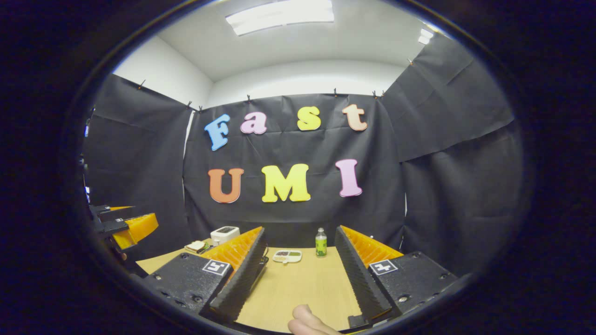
Question: Distance from camera to the bench at x=302, y=284: does it exceed 92 centimetres?
A: Yes
B: No
Answer: B

Question: The spot at pixel x=286, y=141 is it farther from camera than the spot at pixel x=345, y=211?
A: No
B: Yes
Answer: B

Question: What's the camera depth reading for the spot at pixel x=179, y=205?
A: 94 centimetres
B: 189 centimetres
Answer: A

